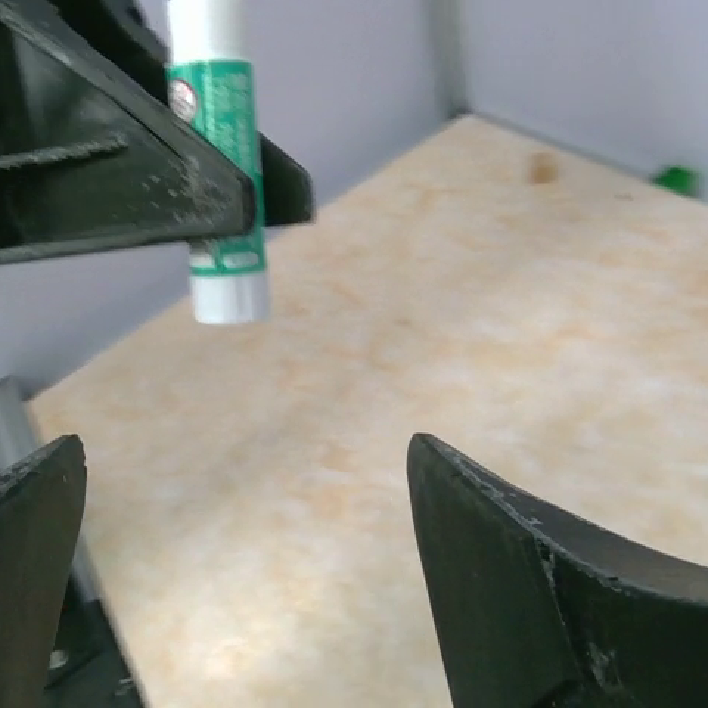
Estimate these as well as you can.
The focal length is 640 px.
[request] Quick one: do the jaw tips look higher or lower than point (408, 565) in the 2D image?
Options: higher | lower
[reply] higher
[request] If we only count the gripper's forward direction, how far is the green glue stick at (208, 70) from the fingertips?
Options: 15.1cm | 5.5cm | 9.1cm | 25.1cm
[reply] 5.5cm
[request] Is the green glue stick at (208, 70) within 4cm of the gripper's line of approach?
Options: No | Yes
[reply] No
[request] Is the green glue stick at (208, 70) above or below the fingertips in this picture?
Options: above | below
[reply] above
